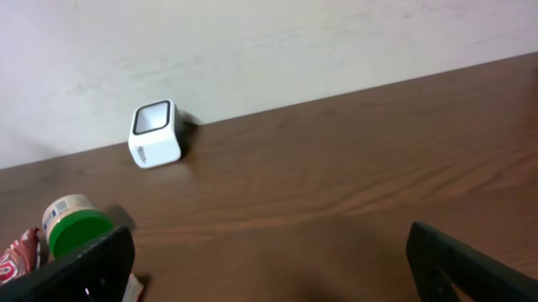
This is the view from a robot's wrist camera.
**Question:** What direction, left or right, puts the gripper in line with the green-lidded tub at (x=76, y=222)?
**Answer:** Left.

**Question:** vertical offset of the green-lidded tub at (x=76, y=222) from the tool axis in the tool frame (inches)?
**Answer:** Down: 5.4 inches.

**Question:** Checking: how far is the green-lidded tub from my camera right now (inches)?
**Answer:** 12.3 inches.

